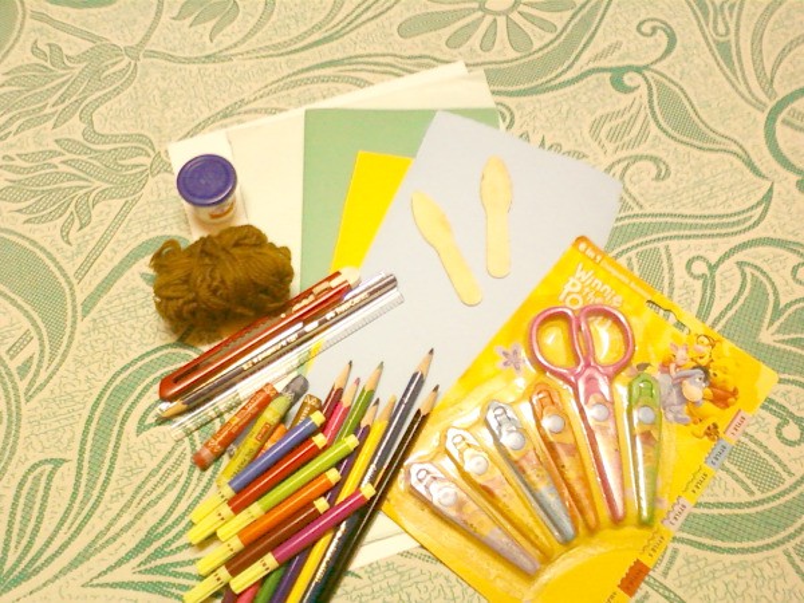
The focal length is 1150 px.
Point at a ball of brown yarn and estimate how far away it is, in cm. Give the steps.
Position in the image: (221, 279)
Edges: (154, 291), (291, 267)
Span in pixels = √((291 − 154)² + (291 − 267)²) = 139 px
True span ≈ 8.9 cm
Distance = focal length × true span / span in pixels = 1150 × 8.9 / 139 = 73.6 cm
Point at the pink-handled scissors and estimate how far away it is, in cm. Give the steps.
Position in the image: (591, 390)
Edges: (567, 307), (618, 521)
Span in pixels = √((618 − 567)² + (521 − 307)²) = 220 px
True span ≈ 14.2 cm
Distance = focal length × true span / span in pixels = 1150 × 14.2 / 220 = 74.2 cm
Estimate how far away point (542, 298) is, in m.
0.772
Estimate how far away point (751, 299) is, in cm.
78.3
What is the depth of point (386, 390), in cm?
75.3
